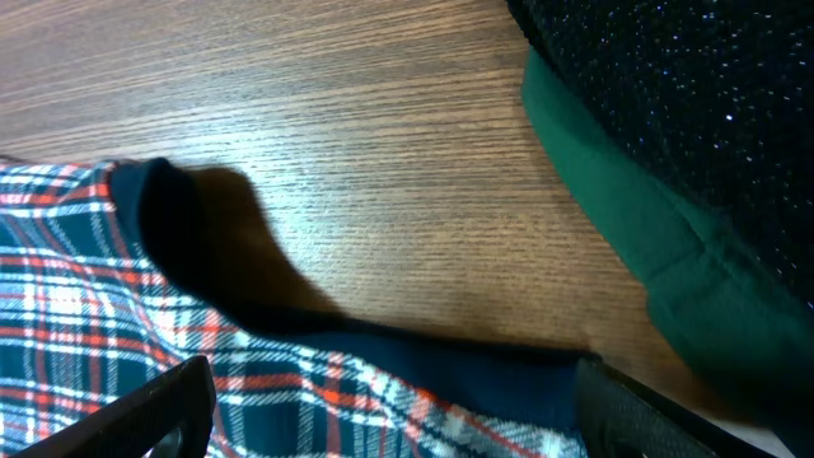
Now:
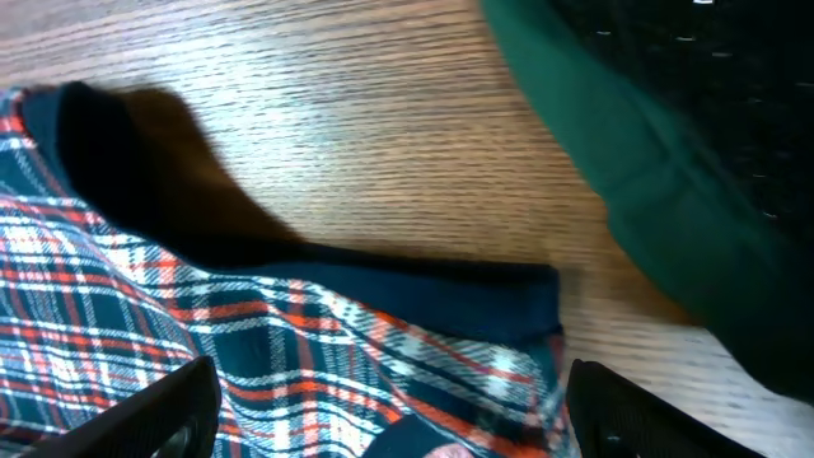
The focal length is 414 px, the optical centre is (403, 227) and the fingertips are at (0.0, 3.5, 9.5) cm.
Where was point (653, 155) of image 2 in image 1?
[689, 247]
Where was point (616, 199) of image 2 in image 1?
[655, 286]
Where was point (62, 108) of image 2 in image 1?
[148, 179]
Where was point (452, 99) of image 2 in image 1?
[498, 191]
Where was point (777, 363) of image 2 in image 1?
out of view
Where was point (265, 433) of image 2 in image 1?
out of view
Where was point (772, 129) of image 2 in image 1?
[804, 224]
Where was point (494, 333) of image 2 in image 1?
[540, 417]
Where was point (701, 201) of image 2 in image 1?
[738, 292]
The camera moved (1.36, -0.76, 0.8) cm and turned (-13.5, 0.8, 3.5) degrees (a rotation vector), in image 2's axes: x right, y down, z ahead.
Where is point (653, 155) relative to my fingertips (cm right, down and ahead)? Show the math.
Same point in image 1: (689, 247)
Lens distortion: small
Without the rotation = (689, 247) rotated by (13.5, -0.8, -3.5) degrees = (684, 131)
Shift in x = 684 - 653 = 31 px
Pixels from centre = 684 - 403 = 281 px
Depth = (focal length × move right - pixels from centre × move ahead) / shift = (414 × 1.36 - 281 × 0.8) / 31 = (563.04 - 224.8) / 31 = 338.24 / 31 = 10.9 cm
Right of the camera = (x - centre x) × depth / focal length = (653 - 403) × 10.9 / 414 = 6.6 cm
Down from the camera = (y - centre y) × depth / focal length = (155 - 227) × 10.9 / 414 = -1.9 cm
From the fingertips = (right, down, depth) - fingertips = (6.6, -1.9, 10.9) - (0.0, 3.5, 9.5) = (6.6, -5.4, 1.4) cm
Would closing now pinch that exact spot? no
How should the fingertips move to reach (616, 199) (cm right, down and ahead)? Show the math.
Same point in image 1: (655, 286)
Lens distortion: small
Without the rotation = (655, 286) rotated by (13.5, -0.8, -3.5) degrees = (647, 173)
Shift in x = 647 - 616 = 31 px
Pixels from centre = 647 - 403 = 244 px
Depth = (focal length × move right - pixels from centre × move ahead) / shift = (414 × 1.36 - 244 × 0.8) / 31 = (563.04 - 195.2) / 31 = 367.84 / 31 = 11.9 cm
Right of the camera = (x - centre x) × depth / focal length = (616 - 403) × 11.9 / 414 = 6.1 cm
Down from the camera = (y - centre y) × depth / focal length = (199 - 227) × 11.9 / 414 = -0.8 cm
From the fingertips = (right, down, depth) - fingertips = (6.1, -0.8, 11.9) - (0.0, 3.5, 9.5) = (6.1, -4.3, 2.4) cm
Would closing now pinch that exact spot? no
